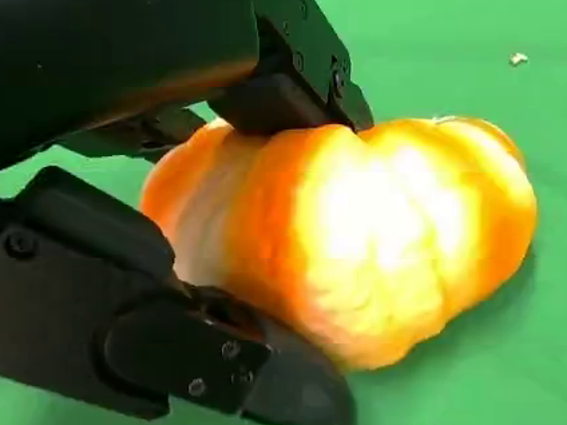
**Pixel (x=486, y=269) is how far from the camera? Use mm. Number only.**
123

**Determine whether the orange-and-white loaf seen at (x=369, y=235) is located at a distance greater than 200 millimetres from the camera.**
no

**Is pixel (x=308, y=142) in excess of 270 millimetres from the lens?**
no

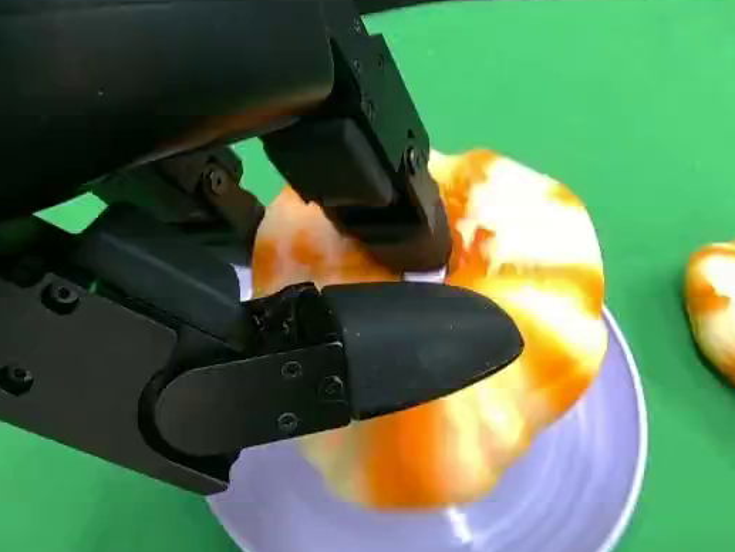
**Pixel (x=587, y=461) is how far from the camera? Use mm. Number only.**
242

**Determine whether the plate seen at (x=593, y=515) is located at a distance greater than 100 millimetres from the camera.**
yes

**Is pixel (x=690, y=249) in excess of 200 millimetres from the lens?**
yes

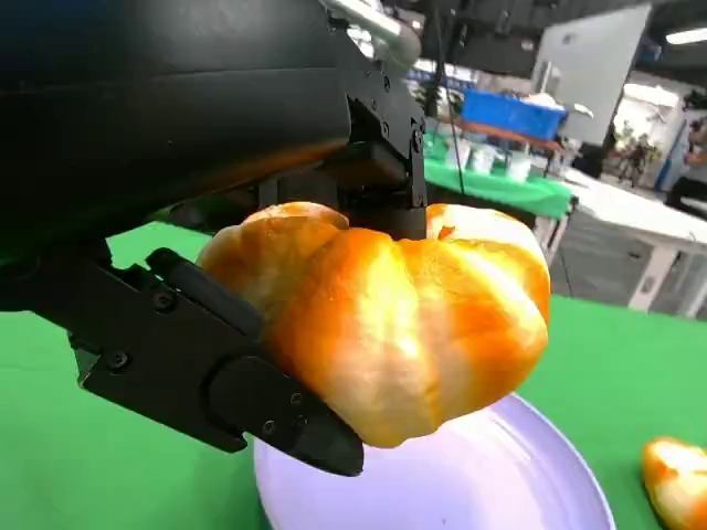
**The blue bin seen at (x=510, y=114) is how far from the camera? Use mm. Number only.**
1044

**Determine whether pixel (x=591, y=81) is located at a distance greater than 2600 millimetres from the camera.**
no

**Is pixel (x=572, y=86) in excess of 2000 millimetres from the lens?**
no

